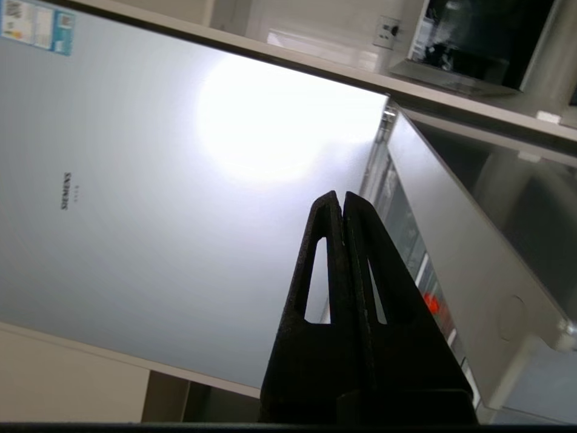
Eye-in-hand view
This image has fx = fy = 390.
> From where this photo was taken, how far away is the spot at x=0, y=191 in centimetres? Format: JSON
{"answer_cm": 79.2}
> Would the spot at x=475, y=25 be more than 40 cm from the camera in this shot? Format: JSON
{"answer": true}
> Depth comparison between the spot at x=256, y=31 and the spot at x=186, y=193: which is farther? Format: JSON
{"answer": "spot at x=256, y=31"}
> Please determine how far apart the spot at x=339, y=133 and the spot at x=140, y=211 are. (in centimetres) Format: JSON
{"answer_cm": 40.1}
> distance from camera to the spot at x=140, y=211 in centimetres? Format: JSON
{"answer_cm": 76.2}
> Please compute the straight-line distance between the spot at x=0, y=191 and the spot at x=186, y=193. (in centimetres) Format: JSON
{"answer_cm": 38.0}
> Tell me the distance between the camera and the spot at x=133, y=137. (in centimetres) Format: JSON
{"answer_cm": 72.2}
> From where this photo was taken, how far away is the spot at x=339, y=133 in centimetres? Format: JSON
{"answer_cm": 67.7}
